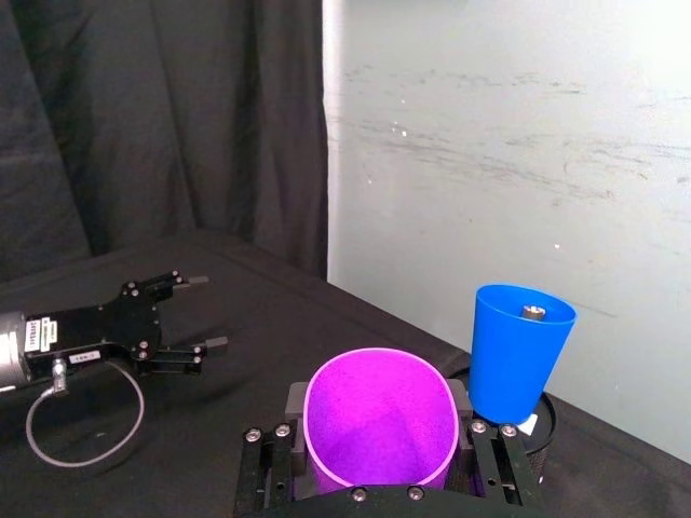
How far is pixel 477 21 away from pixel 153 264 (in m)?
0.656

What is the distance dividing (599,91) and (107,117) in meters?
0.745

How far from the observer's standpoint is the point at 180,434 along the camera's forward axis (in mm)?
403

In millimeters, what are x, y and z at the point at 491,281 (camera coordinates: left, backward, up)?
(-273, -788, -40)

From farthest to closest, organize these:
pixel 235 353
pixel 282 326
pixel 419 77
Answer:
pixel 419 77 → pixel 282 326 → pixel 235 353

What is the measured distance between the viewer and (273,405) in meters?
0.438

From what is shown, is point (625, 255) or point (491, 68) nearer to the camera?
point (625, 255)

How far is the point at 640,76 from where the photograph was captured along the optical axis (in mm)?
538

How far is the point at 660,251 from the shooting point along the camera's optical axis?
0.584 metres

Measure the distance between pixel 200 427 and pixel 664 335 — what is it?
0.641 m

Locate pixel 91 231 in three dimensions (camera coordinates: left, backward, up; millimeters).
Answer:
(441, -735, 49)

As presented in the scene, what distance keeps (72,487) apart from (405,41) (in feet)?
2.561

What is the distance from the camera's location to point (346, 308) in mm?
604

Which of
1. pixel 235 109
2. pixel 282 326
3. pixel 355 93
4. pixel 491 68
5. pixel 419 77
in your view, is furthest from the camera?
pixel 355 93

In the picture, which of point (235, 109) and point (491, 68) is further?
point (235, 109)

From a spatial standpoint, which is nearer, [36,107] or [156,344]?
[156,344]

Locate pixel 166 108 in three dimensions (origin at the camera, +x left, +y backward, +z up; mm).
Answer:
(312, -741, 265)

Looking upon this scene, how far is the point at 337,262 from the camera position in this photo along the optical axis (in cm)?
107.9

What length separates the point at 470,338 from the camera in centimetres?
86.9

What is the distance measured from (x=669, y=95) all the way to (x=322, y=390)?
60.6cm

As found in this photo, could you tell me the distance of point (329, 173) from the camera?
0.986m

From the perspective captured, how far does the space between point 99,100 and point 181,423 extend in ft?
1.783

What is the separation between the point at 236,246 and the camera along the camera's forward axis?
2.591 feet
